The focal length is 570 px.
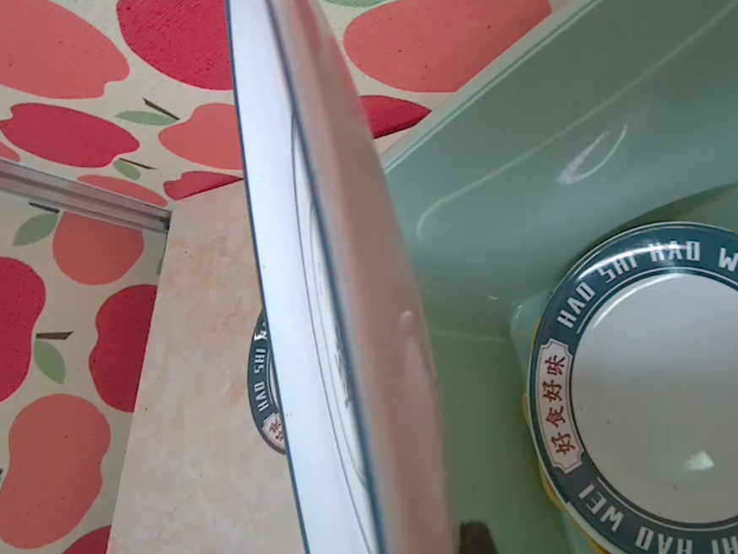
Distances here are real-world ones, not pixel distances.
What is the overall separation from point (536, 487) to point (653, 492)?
0.252 ft

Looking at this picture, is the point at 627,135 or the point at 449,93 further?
the point at 449,93

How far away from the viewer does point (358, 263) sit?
7.0 centimetres

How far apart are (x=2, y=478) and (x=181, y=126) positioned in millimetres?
516

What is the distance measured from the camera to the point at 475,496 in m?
0.331

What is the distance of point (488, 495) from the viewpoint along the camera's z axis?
0.339 m

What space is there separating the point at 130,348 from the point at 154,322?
3.77 inches

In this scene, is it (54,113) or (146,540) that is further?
(146,540)

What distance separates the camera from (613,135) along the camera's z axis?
0.900 ft

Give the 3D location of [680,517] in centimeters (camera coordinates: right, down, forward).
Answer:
(17.4, 12.4, 30.2)

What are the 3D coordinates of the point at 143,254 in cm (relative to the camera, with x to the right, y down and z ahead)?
(-36.5, -3.9, 99.2)

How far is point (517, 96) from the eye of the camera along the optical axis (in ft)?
0.820

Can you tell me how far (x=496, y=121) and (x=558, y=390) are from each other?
0.601ft

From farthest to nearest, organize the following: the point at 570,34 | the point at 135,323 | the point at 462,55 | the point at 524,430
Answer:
the point at 135,323 → the point at 462,55 → the point at 524,430 → the point at 570,34

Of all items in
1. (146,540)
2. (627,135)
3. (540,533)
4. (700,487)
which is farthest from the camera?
(146,540)

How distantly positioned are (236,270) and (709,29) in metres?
0.630

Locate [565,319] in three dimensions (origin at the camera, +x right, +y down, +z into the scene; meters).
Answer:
(0.133, 0.026, 0.365)

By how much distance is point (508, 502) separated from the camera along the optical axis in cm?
34.8

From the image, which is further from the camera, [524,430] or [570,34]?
[524,430]

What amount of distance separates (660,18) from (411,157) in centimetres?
12.6

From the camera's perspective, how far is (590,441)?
0.346m

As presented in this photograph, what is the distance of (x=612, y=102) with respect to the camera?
0.838ft

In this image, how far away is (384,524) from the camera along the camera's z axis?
6.8 centimetres
